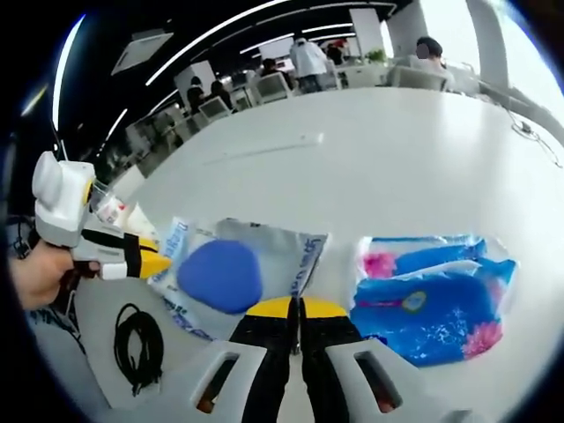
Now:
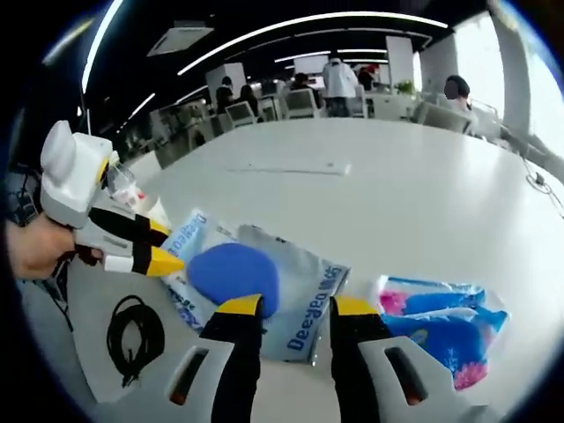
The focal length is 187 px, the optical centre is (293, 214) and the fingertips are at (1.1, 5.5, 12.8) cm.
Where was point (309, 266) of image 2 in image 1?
[287, 244]
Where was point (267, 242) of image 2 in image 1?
[244, 231]
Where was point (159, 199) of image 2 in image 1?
[136, 206]
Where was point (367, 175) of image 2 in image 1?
[342, 142]
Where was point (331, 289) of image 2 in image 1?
[309, 265]
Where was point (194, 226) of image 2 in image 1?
[178, 236]
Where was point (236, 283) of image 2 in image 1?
[222, 279]
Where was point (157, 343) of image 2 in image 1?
[159, 352]
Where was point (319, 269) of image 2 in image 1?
[297, 244]
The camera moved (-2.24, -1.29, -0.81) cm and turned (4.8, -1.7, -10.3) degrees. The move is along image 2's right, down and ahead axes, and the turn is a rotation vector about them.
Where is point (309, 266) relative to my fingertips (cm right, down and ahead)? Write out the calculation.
In image 1: (287, 244)
Lens distortion: small
With the camera's turn undone = (287, 244) rotated by (-4.8, 1.7, 10.3) degrees = (286, 259)
Parallax in x = 286 - 309 = -23 px
Pixels from centre = 286 - 293 = -7 px
Depth = (focal length * move right - pixels from centre * move ahead) / parallax = (187 * (-2.24) - (-7) * (-0.81)) / (-23) = (-418.88 - 5.67) / (-23) = -424.55 / (-23) = 18.5 cm
Right of the camera: about 1.7 cm
Down from the camera: about 5.3 cm
Offset = (right, down, depth) - fingertips = (1.7, 5.3, 18.5) - (1.1, 5.5, 12.8) = (0.6, -0.2, 5.7) cm
Between the fingers? no
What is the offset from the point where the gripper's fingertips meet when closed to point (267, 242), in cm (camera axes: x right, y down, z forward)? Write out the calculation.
In image 1: (244, 231)
Lens distortion: small
With the camera's turn undone = (244, 231) rotated by (-4.8, 1.7, 10.3) degrees = (246, 238)
Parallax in x = 246 - 267 = -21 px
Pixels from centre = 246 - 293 = -47 px
Depth = (focal length * move right - pixels from centre * move ahead) / parallax = (187 * (-2.24) - (-47) * (-0.81)) / (-21) = (-418.88 - 38.07) / (-21) = -456.95 / (-21) = 21.8 cm
Right of the camera = (x - centre x) * depth / focal length = (267 - 293) * 21.8 / 187 = -3.0 cm
Down from the camera = (y - centre y) * depth / focal length = (242 - 214) * 21.8 / 187 = 3.3 cm
Offset = (right, down, depth) - fingertips = (-3.0, 3.3, 21.8) - (1.1, 5.5, 12.8) = (-4.1, -2.2, 9.0) cm
Between the fingers? no
